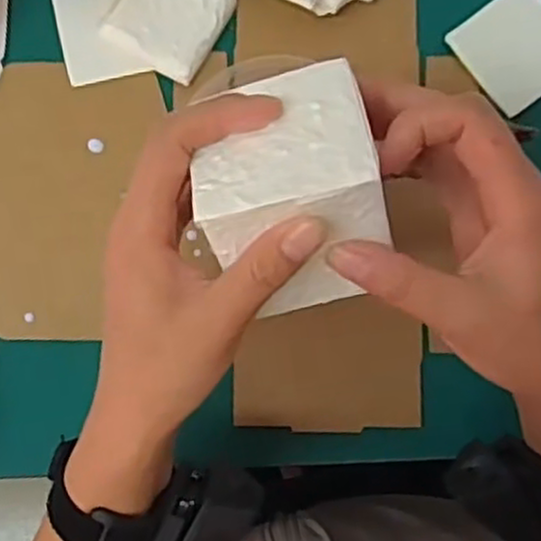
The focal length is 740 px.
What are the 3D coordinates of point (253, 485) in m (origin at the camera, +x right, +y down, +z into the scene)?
(-0.008, 0.106, 0.355)

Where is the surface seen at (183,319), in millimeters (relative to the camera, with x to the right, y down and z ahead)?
(-34, 19, 286)

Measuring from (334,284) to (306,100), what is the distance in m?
0.074

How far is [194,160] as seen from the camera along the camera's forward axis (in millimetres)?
297

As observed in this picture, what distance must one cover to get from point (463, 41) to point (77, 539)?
0.390 m

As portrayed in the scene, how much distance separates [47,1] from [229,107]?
0.884 feet

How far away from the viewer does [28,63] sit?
1.632 feet

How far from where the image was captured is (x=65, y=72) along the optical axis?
1.623ft

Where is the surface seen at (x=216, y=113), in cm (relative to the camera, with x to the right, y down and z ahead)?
(-2.1, -6.0, 29.7)

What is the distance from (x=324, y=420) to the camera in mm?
464

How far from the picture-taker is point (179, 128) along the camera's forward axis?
29.1 centimetres

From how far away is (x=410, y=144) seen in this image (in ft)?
0.968

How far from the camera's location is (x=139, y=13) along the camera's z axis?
1.614ft

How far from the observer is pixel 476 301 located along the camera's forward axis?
28.9cm

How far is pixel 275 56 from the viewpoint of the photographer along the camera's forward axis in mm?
497

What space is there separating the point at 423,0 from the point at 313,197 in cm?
29.8

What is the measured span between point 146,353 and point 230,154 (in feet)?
0.276

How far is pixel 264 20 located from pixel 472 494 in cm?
32.5

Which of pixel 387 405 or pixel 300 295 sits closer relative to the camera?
pixel 300 295
